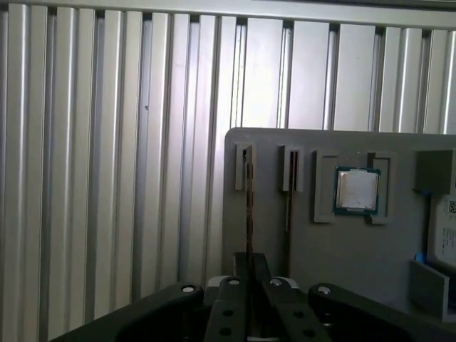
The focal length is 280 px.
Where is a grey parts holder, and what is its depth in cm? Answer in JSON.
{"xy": [360, 253], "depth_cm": 23.3}
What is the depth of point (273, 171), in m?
0.229
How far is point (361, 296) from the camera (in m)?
0.105
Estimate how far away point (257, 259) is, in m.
0.146
